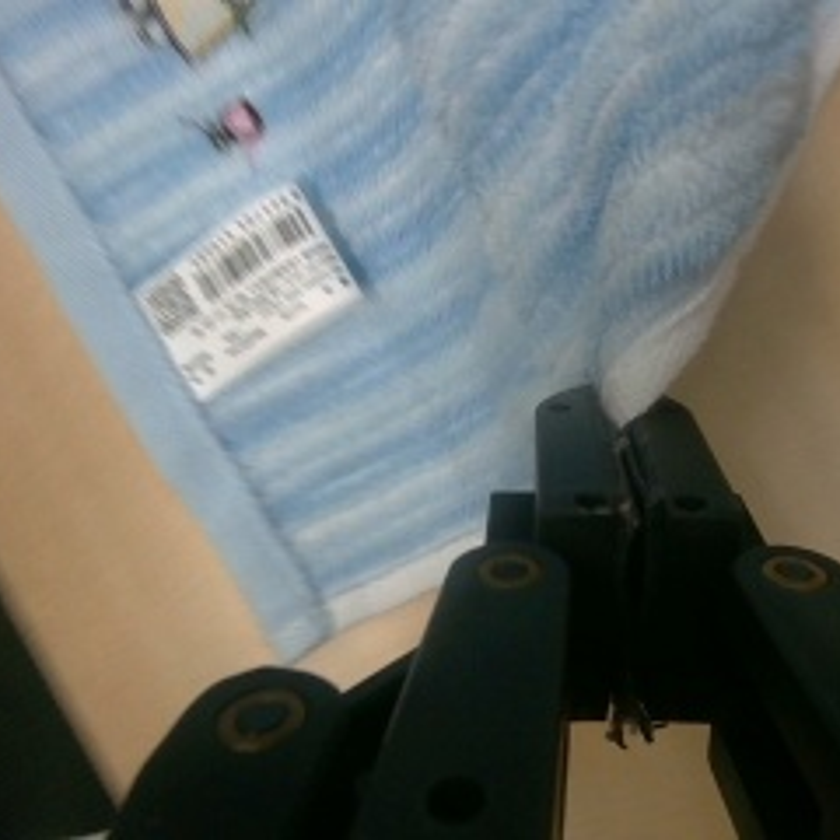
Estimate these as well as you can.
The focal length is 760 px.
### Sanity check: how long is the label at (x=246, y=288) really in centimetres?
around 4.1 cm

### How wide is the label at (x=246, y=288) from the gripper's point of view in centimetres?
around 2.7 cm

